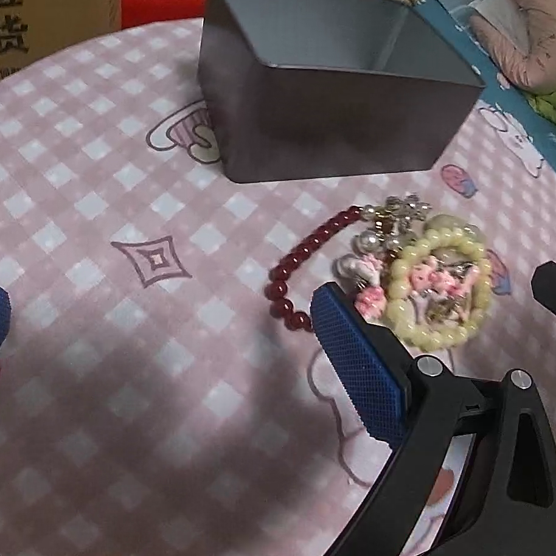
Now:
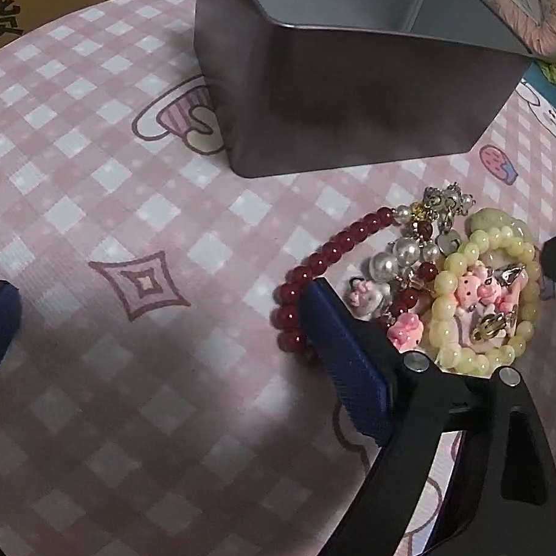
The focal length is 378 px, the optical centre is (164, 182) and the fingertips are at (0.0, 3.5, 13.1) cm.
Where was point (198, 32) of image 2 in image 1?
[202, 63]
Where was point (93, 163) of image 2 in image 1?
[115, 166]
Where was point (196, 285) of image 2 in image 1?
[197, 262]
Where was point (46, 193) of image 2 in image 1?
[75, 189]
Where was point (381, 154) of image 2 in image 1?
[352, 169]
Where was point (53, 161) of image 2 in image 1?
[81, 164]
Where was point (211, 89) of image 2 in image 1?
[211, 111]
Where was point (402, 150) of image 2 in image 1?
[369, 166]
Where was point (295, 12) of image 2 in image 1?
[282, 53]
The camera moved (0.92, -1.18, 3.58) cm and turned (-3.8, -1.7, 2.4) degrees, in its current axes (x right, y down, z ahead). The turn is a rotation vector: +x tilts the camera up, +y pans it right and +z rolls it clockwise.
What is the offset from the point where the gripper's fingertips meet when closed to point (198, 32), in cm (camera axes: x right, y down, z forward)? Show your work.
Match in image 1: (202, 63)
Lens distortion: too large to triangulate
Estimated depth ≈ 17.4 cm
Right of the camera ≈ 1.7 cm
Down from the camera ≈ -7.3 cm
From the fingertips = (right, down, depth) - fingertips = (1.7, -7.3, 17.4) - (0.0, 3.5, 13.1) = (1.7, -10.8, 4.3) cm
Between the fingers? no
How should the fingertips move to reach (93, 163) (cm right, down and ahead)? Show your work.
Match in image 1: (115, 166)
Lens distortion: small
Corrected for the turn = (115, 166) rotated by (3.8, 1.7, -2.4) degrees = (125, 143)
Parallax in x = 125 - 93 = 32 px
Pixels from centre = 125 - 164 = -39 px
Depth = (focal length · move right - pixels from centre · move ahead) / parallax = (378 · 0.92 - (-39) · 3.58) / 32 = (347.76 - (-139.62)) / 32 = 487.38 / 32 = 15.2 cm
Right of the camera = (x - centre x) · depth / focal length = (93 - 164) · 15.2 / 378 = -2.9 cm
Down from the camera = (y - centre y) · depth / focal length = (163 - 182) · 15.2 / 378 = -0.8 cm
From the fingertips = (right, down, depth) - fingertips = (-2.9, -0.8, 15.2) - (0.0, 3.5, 13.1) = (-2.9, -4.3, 2.1) cm
Between the fingers? no
